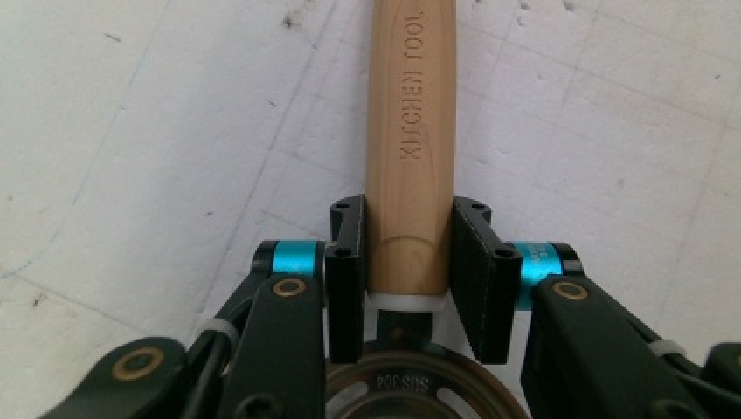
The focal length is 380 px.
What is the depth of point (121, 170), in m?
0.116
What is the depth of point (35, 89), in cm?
11.9
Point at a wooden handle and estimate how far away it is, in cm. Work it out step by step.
Position in the image: (413, 42)
Edge pixels: (367, 147), (452, 149)
Size in pixels = √((452 - 367)² + (149 - 147)²) = 85 px
Actual size ≈ 1.9 cm
Depth = focal length · actual size / size in pixels = 380 · 1.9 / 85 = 8.5 cm
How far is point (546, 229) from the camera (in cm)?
11.2
